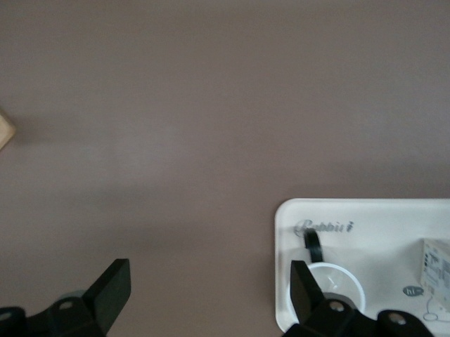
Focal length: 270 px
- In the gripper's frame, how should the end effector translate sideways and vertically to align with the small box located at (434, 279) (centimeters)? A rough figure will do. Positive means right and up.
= (28, -9)
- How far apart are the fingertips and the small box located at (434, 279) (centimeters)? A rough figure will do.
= 35
